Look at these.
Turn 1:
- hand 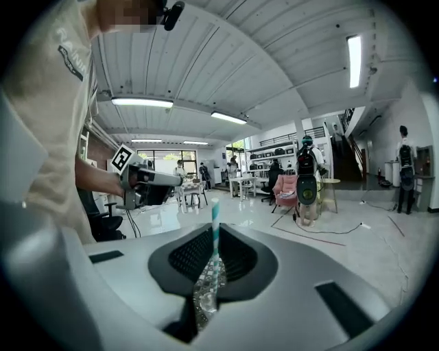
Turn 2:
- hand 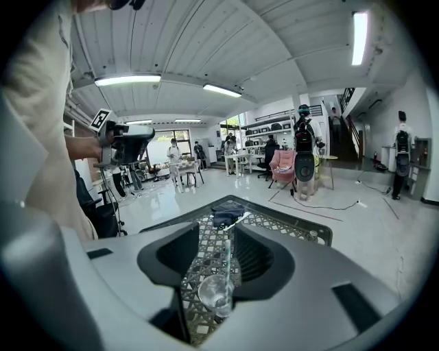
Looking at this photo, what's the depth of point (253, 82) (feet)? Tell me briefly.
About 7.4 feet.
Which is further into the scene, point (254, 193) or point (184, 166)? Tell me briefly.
Point (184, 166), by depth.
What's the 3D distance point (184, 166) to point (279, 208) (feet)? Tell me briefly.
~7.7 feet
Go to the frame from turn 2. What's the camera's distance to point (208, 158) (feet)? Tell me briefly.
18.5 feet.
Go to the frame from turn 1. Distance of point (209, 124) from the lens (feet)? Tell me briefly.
I'd say 11.9 feet.
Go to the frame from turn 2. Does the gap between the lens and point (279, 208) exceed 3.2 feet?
yes
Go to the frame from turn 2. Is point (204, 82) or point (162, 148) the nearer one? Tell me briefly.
That's point (204, 82).
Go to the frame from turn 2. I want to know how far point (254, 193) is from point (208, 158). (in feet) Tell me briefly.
Approximately 12.9 feet.
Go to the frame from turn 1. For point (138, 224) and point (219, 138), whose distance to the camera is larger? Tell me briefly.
Point (219, 138) is further.
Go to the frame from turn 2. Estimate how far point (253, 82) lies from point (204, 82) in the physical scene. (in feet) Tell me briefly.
They're about 4.5 feet apart.
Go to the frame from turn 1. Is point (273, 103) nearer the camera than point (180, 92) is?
no
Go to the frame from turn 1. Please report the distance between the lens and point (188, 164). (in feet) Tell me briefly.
18.7 feet from the camera.
